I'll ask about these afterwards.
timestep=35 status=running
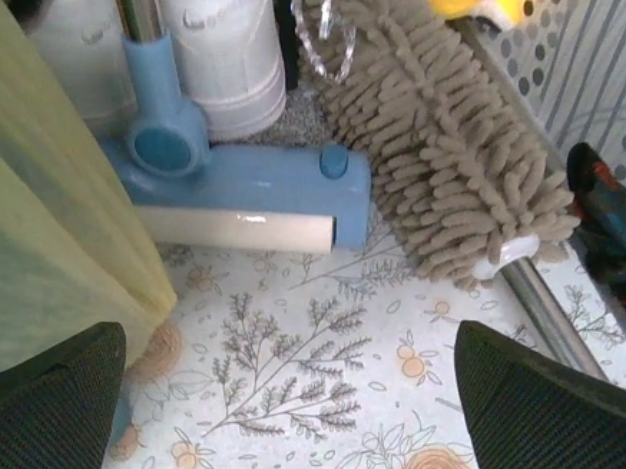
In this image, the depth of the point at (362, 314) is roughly 34 centimetres.
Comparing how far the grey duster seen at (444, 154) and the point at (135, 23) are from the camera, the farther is the grey duster seen at (444, 154).
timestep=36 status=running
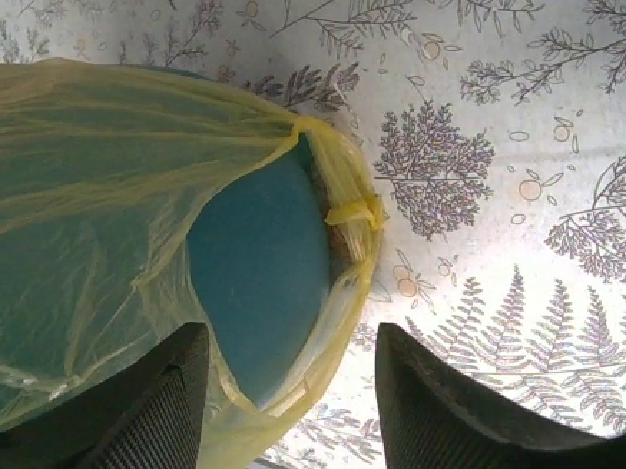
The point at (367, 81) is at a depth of 27 centimetres.
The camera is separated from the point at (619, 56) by 20 centimetres.
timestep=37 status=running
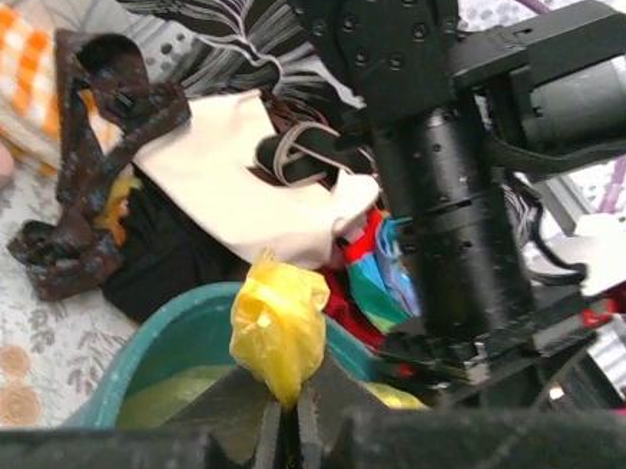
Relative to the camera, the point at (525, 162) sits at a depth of 27 centimetres.
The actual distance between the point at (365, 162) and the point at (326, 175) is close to 5 centimetres.
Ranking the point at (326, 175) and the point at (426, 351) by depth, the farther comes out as the point at (326, 175).
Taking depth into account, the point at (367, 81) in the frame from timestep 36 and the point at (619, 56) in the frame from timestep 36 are 11 centimetres apart.
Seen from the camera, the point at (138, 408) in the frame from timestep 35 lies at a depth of 32 centimetres.
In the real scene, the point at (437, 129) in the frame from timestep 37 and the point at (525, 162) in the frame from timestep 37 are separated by 4 centimetres, point to point.
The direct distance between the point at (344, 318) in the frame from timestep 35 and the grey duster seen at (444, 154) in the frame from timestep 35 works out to 11 centimetres.
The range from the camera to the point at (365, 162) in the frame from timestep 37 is 73 centimetres.
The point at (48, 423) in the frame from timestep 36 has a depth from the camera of 8 centimetres.
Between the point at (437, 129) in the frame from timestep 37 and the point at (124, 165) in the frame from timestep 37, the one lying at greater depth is the point at (124, 165) in the frame from timestep 37.
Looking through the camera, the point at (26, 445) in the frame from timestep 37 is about 3 centimetres away.
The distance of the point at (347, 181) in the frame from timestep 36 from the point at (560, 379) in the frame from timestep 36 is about 13 centimetres.
